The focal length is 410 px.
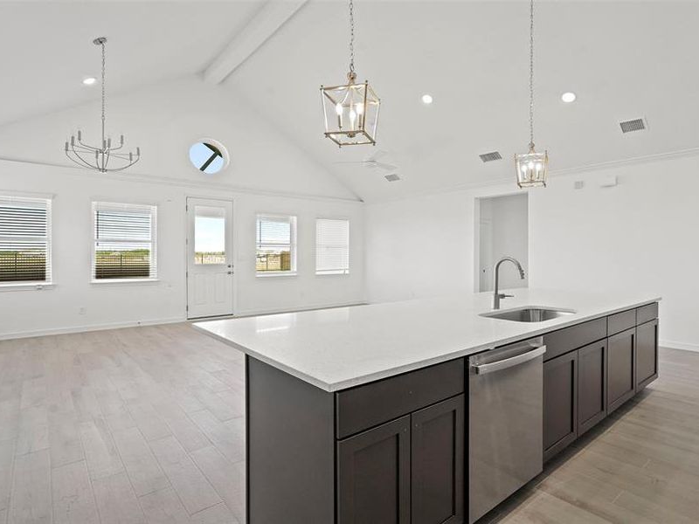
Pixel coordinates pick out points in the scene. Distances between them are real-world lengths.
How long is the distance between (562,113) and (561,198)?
60.2 inches

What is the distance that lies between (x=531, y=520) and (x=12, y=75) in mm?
5693

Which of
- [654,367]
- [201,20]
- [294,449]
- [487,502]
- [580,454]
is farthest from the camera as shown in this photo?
[201,20]

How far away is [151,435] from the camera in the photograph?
2.89m

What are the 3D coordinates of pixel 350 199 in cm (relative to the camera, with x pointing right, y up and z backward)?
(6, 148, -983)

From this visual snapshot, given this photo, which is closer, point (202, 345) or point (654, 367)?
point (654, 367)

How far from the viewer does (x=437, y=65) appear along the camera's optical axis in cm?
527

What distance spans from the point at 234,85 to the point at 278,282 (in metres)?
3.82

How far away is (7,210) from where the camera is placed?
6.15 meters

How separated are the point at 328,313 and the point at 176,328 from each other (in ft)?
16.7

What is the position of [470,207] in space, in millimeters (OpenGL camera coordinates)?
(2302, 1034, -7680)

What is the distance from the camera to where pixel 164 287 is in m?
7.38

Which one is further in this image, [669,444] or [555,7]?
[555,7]

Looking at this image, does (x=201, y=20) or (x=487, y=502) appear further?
(x=201, y=20)

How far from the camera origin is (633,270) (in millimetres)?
5483

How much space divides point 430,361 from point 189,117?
23.8 ft

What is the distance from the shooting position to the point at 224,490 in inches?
86.8

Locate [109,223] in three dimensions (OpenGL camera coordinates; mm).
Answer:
(-3792, 620, -6876)

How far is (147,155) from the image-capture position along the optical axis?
7109 mm

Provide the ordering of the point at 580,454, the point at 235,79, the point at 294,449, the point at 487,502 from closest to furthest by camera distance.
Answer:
1. the point at 294,449
2. the point at 487,502
3. the point at 580,454
4. the point at 235,79

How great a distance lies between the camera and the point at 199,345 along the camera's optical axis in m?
5.62

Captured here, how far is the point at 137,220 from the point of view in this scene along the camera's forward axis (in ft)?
23.4

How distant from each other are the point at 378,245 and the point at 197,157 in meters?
4.27
